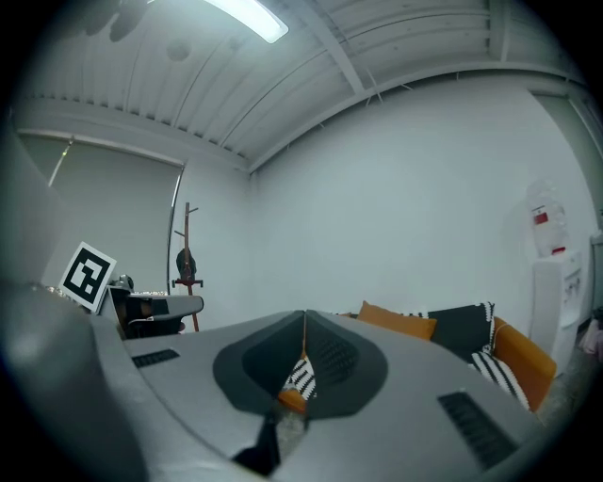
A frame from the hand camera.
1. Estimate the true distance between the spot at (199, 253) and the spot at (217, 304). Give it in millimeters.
Straight line: 642 mm.
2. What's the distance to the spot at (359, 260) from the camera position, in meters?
It's roughly 1.111 m from the lens.
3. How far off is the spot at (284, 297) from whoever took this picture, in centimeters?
The camera is 153.7 cm from the spot at (284, 297).
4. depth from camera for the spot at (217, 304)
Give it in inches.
It's about 57.9 in away.
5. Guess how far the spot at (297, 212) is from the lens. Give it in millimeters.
Around 1585 mm.
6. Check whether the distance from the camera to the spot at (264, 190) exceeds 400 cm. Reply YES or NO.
NO
